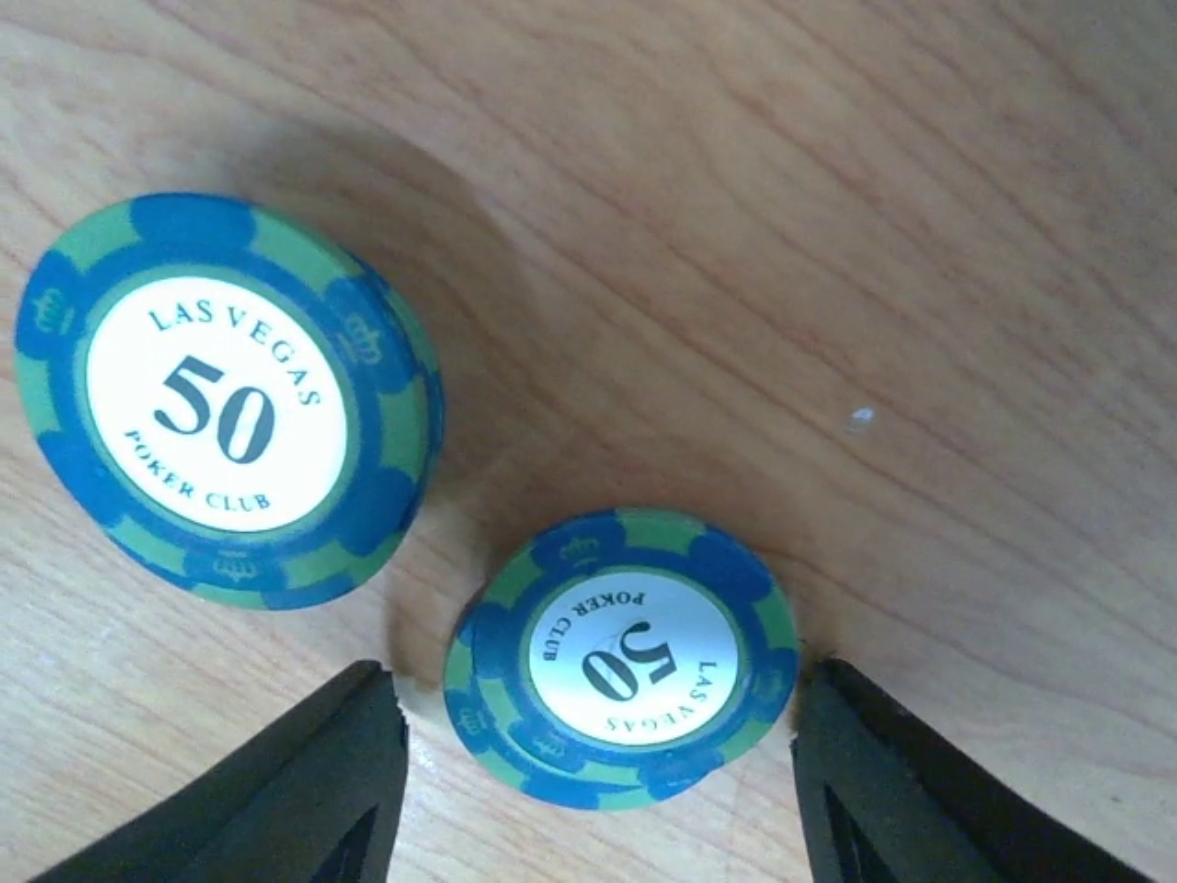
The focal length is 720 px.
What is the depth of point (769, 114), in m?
0.070
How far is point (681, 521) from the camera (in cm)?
8.5
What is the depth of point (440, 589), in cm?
9.4
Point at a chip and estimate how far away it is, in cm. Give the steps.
Position in the image: (230, 385)
Endpoints: (24, 298), (422, 497)
Span in the image = √((422 − 24)² + (497 − 298)²) = 445 px
Real span ≈ 4.1 cm
Distance from the camera = focal length × real span ÷ span in the image = 720 × 4.1 ÷ 445 = 6.6 cm
